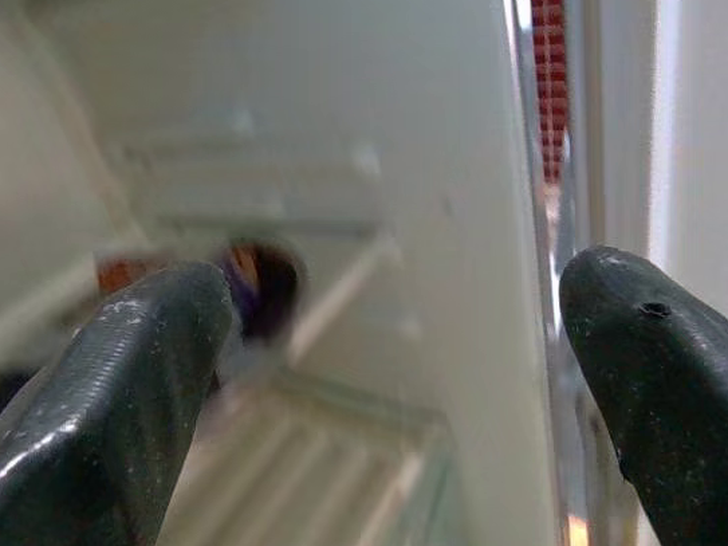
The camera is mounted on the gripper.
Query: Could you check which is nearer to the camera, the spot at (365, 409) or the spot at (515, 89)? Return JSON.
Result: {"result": "spot at (515, 89)"}
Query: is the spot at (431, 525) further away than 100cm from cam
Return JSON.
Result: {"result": false}
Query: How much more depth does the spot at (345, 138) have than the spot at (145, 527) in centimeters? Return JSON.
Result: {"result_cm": 23.8}
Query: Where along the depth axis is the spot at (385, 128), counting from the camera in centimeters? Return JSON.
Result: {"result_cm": 29.2}
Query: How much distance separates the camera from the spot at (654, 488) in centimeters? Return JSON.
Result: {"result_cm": 7.4}
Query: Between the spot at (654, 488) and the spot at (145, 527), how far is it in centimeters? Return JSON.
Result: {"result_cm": 6.8}
